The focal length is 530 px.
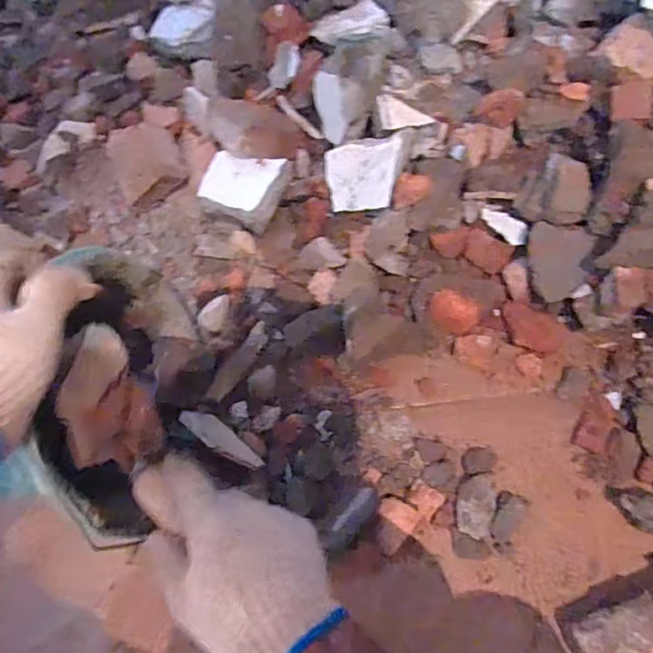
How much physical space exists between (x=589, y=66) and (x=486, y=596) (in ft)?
1.863

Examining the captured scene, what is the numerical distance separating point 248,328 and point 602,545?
453 millimetres

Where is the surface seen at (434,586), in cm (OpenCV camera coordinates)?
(11.0, 26.5, 53.6)

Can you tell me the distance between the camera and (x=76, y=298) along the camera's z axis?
0.403 m

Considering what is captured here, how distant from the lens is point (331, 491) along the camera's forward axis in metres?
0.574

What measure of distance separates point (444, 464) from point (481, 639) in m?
0.168

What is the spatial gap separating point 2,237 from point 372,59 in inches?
19.37

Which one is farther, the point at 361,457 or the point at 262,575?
the point at 361,457

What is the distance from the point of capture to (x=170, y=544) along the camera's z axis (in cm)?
37.6

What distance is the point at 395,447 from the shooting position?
59.7 centimetres

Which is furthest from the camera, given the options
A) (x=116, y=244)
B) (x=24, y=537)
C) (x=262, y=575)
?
(x=116, y=244)

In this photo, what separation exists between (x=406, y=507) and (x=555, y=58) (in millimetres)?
514

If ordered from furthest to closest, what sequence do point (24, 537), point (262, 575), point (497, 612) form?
point (24, 537), point (497, 612), point (262, 575)

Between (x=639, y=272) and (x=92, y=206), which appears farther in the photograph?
(x=92, y=206)

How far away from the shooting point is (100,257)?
509 millimetres

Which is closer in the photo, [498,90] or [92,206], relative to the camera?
[498,90]

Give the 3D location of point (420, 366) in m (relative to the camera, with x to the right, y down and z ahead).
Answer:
(0.114, 0.049, 0.638)

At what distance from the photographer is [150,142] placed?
674 millimetres

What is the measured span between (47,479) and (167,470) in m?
0.085

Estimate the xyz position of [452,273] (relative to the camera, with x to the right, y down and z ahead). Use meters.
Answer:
(0.159, -0.066, 0.665)

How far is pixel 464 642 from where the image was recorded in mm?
513

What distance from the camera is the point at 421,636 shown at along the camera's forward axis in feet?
1.693

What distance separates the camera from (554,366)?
62.0cm
